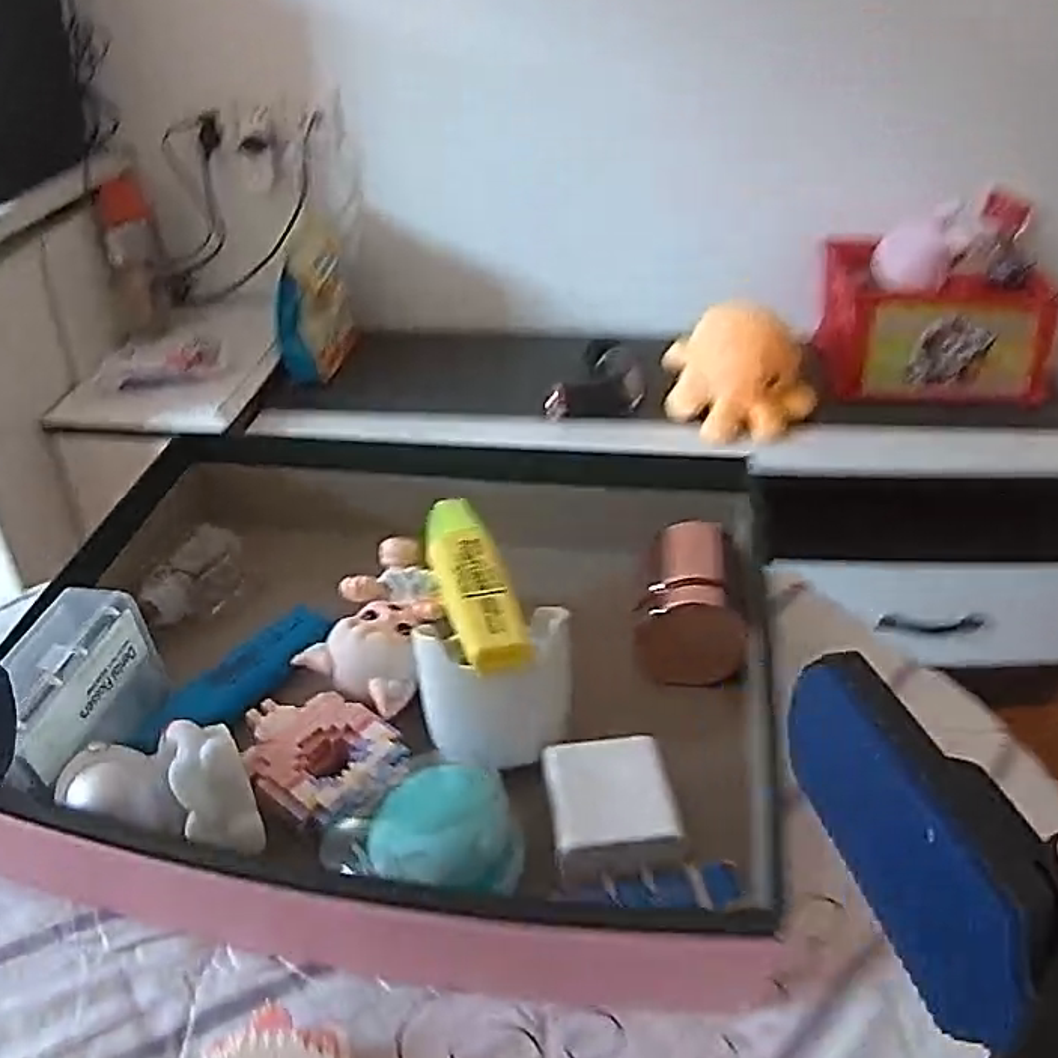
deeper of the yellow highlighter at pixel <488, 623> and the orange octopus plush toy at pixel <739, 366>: The orange octopus plush toy.
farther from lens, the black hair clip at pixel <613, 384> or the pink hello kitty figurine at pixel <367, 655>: The black hair clip.
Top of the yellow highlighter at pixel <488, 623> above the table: 5.9 cm.
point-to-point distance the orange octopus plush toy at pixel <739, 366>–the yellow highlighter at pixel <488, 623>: 88.1 cm.
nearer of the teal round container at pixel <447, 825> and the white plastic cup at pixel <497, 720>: The teal round container.
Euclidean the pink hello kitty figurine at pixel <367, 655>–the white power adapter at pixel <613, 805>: 10.7 cm.
